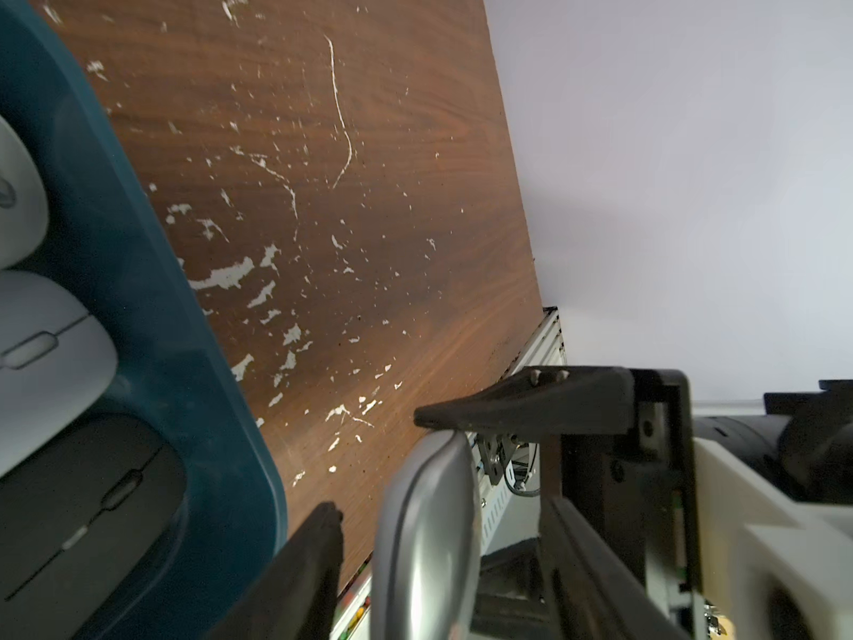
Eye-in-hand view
horizontal and vertical TCP correction for the white mouse at (x=16, y=352) (centimeters; positive means left and up): [14.4, 2.2]
